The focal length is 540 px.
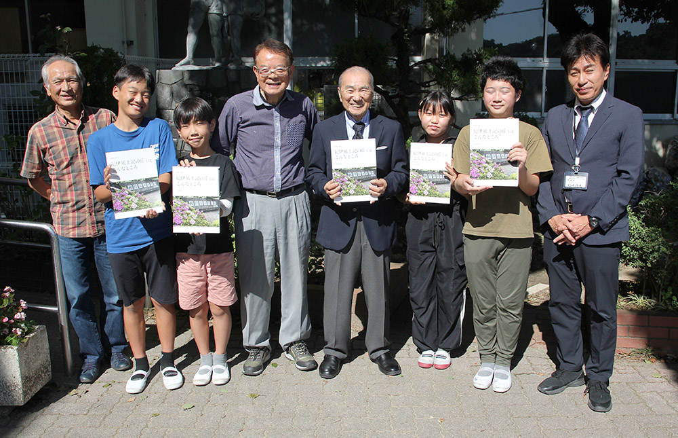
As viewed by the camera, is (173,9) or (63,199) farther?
(173,9)

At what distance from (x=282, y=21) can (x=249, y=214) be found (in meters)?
6.20

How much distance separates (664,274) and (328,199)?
2.75m

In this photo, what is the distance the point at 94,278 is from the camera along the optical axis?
560cm

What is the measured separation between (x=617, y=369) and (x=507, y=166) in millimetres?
1882

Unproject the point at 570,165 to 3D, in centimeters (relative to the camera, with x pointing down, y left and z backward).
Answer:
(-34, -149, -347)

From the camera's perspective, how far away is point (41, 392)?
379 cm

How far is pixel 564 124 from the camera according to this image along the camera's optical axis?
3557 mm

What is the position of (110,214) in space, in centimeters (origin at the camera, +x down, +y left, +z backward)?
(-3, 154, -364)

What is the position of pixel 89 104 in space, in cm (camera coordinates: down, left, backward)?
(-140, 307, -666)

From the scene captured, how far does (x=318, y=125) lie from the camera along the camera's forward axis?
3.90 metres

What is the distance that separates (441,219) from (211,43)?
6393 mm

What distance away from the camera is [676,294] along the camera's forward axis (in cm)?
430

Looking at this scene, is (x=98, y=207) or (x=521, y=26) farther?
(x=521, y=26)

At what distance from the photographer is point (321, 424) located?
11.1 feet

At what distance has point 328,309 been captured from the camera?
4.00 metres

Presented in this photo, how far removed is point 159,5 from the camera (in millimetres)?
9422

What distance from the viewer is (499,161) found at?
337 cm

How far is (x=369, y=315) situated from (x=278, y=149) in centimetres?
139

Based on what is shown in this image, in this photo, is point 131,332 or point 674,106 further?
point 674,106

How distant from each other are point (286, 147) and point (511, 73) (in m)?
1.60
